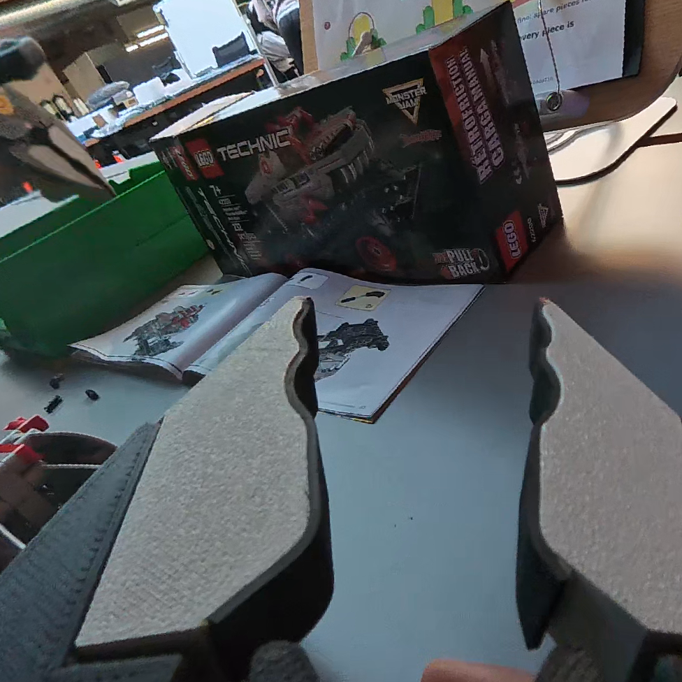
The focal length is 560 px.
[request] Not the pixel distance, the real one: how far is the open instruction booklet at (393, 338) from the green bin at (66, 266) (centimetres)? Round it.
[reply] 39
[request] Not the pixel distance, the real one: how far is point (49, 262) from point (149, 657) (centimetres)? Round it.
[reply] 59
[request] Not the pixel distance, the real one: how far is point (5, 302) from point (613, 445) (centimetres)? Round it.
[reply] 59
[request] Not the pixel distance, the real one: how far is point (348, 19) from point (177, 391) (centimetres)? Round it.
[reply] 35
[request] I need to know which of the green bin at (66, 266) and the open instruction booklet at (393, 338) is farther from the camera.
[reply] green bin
